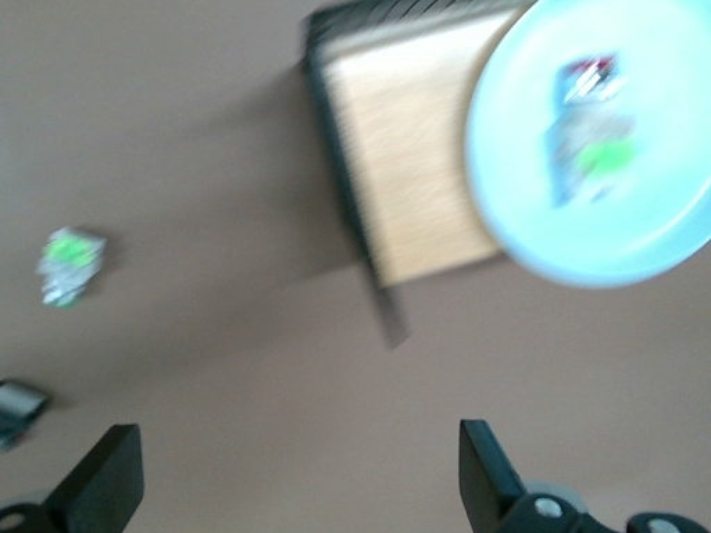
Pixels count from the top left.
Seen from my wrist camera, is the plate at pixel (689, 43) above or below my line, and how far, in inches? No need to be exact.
6 inches up

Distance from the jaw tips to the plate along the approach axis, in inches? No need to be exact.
7 inches

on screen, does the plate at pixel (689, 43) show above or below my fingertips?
above

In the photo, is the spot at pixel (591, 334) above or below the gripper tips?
above

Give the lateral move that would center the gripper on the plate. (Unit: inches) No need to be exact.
9 inches to the right

